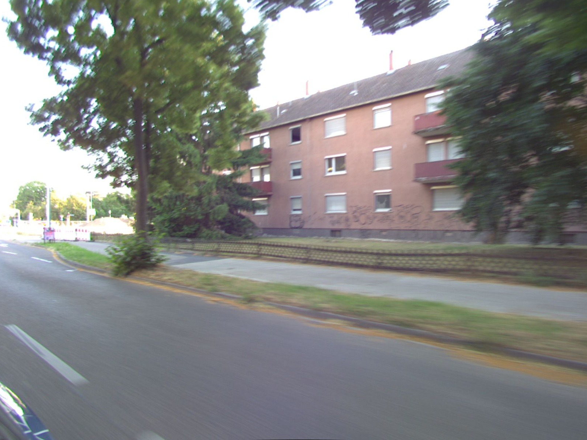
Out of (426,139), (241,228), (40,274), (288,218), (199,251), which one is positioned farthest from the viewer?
(288,218)

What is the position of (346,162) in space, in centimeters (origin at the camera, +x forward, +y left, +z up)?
(3117, -455, 481)

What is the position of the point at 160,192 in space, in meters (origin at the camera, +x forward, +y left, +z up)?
(13.68, 4.94, 0.98)

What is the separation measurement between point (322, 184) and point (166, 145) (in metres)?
16.2

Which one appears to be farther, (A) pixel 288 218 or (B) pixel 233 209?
(A) pixel 288 218

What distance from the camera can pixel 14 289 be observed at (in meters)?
8.87

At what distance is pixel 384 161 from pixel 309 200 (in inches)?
268

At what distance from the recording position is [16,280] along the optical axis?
10.5 meters

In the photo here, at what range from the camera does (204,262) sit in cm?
1338

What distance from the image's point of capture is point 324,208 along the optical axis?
89.9ft

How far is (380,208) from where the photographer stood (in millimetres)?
27041

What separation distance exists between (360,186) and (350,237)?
359 centimetres

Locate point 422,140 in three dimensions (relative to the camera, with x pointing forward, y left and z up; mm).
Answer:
(22274, -7894, 4711)

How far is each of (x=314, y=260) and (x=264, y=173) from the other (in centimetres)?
2118

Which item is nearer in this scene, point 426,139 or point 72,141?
point 72,141

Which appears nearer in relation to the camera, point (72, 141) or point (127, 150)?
point (72, 141)

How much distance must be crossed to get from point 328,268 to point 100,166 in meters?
8.00

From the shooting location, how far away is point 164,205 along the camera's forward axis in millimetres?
22496

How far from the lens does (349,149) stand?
25818 millimetres

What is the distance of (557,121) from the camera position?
9251 millimetres

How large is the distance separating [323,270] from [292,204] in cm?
1958

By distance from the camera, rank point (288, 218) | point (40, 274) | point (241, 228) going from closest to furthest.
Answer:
point (40, 274) < point (241, 228) < point (288, 218)

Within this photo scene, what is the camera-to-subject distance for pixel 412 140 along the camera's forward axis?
74.4ft
